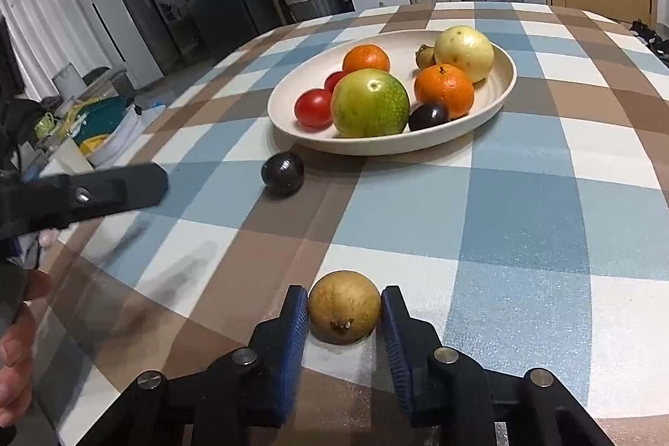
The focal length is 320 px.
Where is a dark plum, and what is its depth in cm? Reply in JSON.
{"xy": [282, 174], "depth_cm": 21.1}
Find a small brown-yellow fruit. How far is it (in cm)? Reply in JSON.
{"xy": [345, 314], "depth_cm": 11.9}
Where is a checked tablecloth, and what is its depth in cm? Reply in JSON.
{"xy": [563, 221], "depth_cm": 14.9}
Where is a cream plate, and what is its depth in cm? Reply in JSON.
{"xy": [505, 64], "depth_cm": 22.8}
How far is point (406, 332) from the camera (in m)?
0.088
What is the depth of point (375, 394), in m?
0.123
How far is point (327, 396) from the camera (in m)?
0.128
